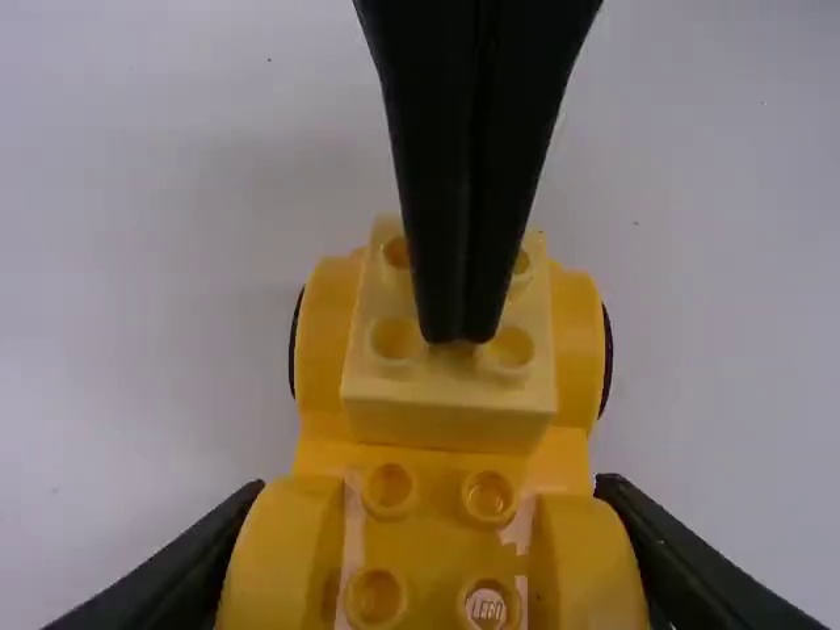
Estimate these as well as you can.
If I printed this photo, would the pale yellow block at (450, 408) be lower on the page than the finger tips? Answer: no
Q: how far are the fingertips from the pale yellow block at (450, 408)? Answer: 29 mm
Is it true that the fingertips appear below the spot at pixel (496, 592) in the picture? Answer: no
